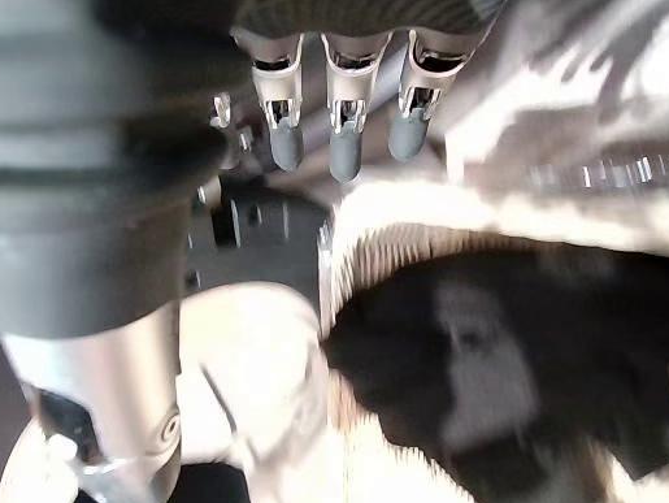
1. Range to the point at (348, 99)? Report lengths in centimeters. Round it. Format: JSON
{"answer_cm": 16}
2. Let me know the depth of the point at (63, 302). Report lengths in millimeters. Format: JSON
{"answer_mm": 57}
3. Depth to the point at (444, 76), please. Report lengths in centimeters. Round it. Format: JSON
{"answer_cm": 13}
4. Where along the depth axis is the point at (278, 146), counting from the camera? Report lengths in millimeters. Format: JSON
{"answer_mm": 176}
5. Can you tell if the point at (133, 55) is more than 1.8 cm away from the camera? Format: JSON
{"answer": true}
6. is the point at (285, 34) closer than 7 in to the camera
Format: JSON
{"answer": true}
